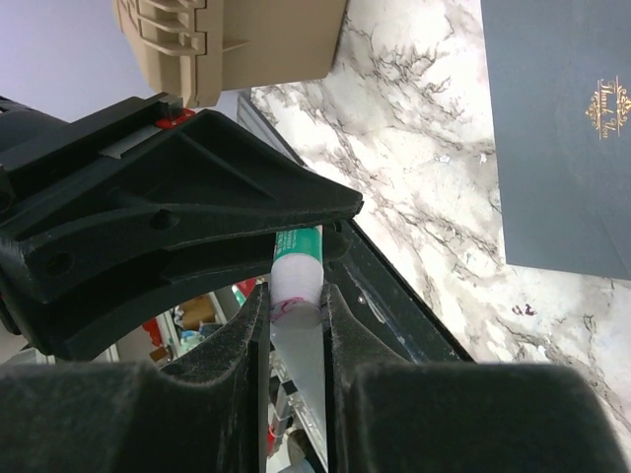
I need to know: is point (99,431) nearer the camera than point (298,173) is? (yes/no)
Yes
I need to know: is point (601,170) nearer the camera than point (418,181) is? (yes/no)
Yes
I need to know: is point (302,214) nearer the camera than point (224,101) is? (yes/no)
Yes
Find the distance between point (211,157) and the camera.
About 156 millimetres
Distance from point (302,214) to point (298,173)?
About 25 millimetres
